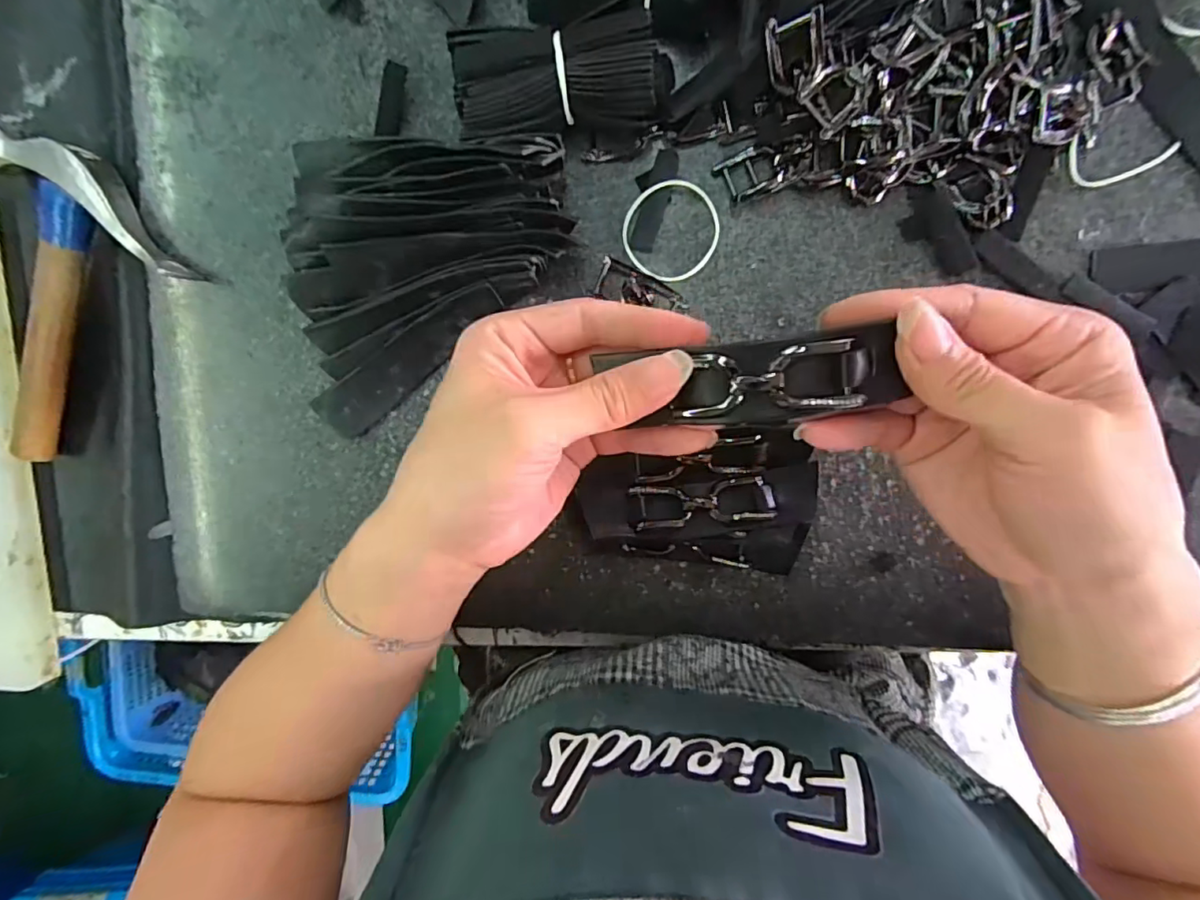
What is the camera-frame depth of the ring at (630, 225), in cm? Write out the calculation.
Edges: (672, 179), (672, 284)
True size parallel to the image plane ≈ 5.2 cm
Size in the image = 284 − 179 = 105 px
Focal length ≈ 540 px
Distance = focal length × true size ÷ size in the image = 540 × 5.2 ÷ 105 = 26.7 cm
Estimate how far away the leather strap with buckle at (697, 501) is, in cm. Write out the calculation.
Edges: (576, 501), (817, 501)
True size parallel to the image plane ≈ 12.0 cm
Size in the image = 817 − 576 = 241 px
Distance = focal length × true size ÷ size in the image = 540 × 12.0 ÷ 241 = 26.9 cm
